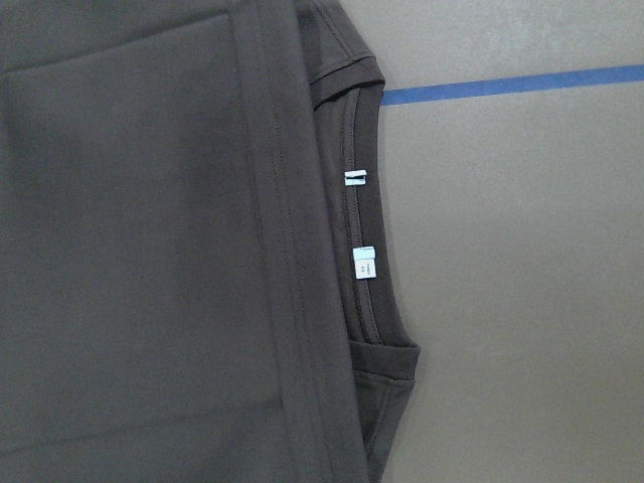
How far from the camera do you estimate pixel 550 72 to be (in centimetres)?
28.2

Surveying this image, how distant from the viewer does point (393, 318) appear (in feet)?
0.905

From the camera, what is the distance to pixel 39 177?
1.127ft

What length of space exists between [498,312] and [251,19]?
0.840 feet

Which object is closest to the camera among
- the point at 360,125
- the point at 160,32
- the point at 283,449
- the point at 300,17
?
the point at 283,449

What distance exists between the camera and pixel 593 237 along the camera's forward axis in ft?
0.866

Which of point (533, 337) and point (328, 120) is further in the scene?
point (328, 120)

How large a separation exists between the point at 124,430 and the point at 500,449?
23.0 centimetres

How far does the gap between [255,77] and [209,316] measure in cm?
16.4

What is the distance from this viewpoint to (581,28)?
0.928 feet

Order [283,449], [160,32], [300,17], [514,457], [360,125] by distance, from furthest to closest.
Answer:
1. [160,32]
2. [300,17]
3. [360,125]
4. [283,449]
5. [514,457]

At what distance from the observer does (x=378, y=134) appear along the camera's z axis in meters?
0.297

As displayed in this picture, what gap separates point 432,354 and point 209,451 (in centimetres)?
14.9

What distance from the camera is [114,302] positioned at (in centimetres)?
31.5

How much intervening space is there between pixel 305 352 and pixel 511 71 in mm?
214

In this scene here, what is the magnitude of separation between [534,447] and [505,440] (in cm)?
1.5

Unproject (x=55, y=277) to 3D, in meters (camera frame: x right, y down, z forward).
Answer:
(-0.189, 0.026, 0.328)

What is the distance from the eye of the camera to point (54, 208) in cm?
33.7

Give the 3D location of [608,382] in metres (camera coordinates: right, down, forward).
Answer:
(0.154, 0.077, 0.251)

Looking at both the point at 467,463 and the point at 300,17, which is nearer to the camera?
the point at 467,463

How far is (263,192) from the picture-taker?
0.306 m

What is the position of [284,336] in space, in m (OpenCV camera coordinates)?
(-0.024, 0.060, 0.288)

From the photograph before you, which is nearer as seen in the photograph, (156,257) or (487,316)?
(487,316)
